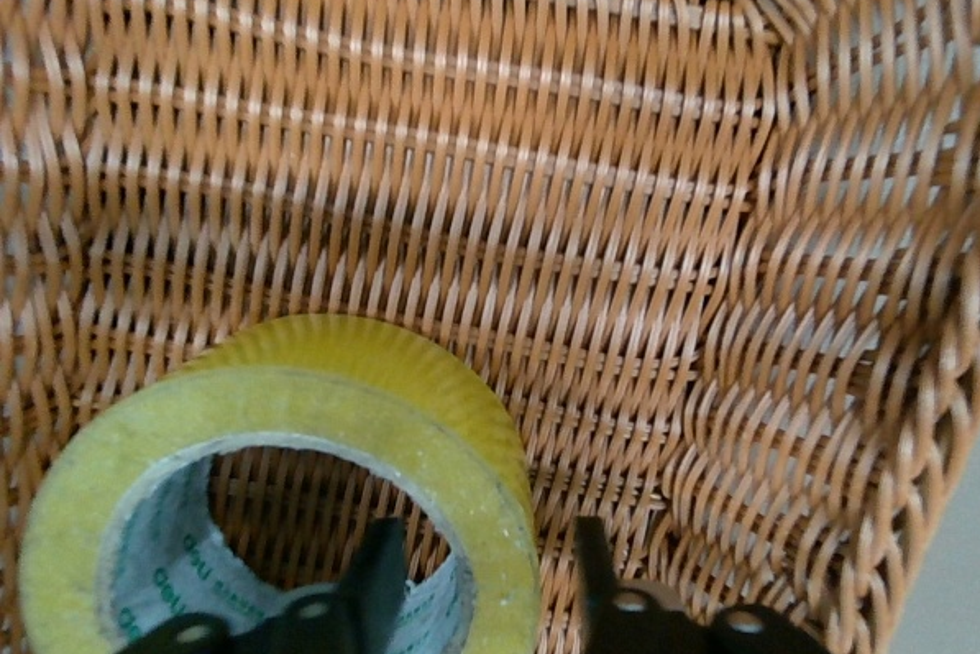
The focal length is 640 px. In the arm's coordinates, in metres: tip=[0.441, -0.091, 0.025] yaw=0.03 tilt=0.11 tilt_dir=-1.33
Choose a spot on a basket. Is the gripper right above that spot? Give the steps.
Basket: at (701, 181)
Spot straight below the gripper: (487, 551)
Offset right in the picture ~ 0.059 m
Offset up in the picture ~ 0.092 m
Picture right, in the arm's axes = (cos(yaw), sin(yaw)) = (cos(0.03), sin(0.03)) = (1.000, 0.030)
Picture up, in the arm's axes = (-sin(yaw), cos(yaw)) = (-0.030, 1.000)
Move = offset right * picture right + offset up * picture up = 0.059 * (1.000, 0.030) + 0.092 * (-0.030, 1.000) = (0.056, 0.094) m
New position = tip + move = (0.441, -0.091) + (0.056, 0.094) = (0.497, 0.003) m
Distance to move = sqrt(0.056**2 + 0.094**2) = 0.109 m
Lined up (within 0.02 m)? 0.109 >= 0.02, so no
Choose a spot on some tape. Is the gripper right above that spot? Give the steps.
Tape: at (125, 551)
Spot straight below the gripper: (487, 551)
Offset right in the picture ~ -0.084 m
Offset up in the picture ~ 0.011 m
Picture right, in the arm's axes = (cos(yaw), sin(yaw)) = (cos(0.03), sin(0.03)) = (1.000, 0.030)
Picture up, in the arm's axes = (-sin(yaw), cos(yaw)) = (-0.030, 1.000)
Move = offset right * picture right + offset up * picture up = -0.084 * (1.000, 0.030) + 0.011 * (-0.030, 1.000) = (-0.084, 0.008) m
New position = tip + move = (0.441, -0.091) + (-0.084, 0.008) = (0.357, -0.083) m
Distance to move = sqrt((-0.084)**2 + 0.008**2) = 0.084 m
Lined up (within 0.02 m)? 0.084 >= 0.02, so no
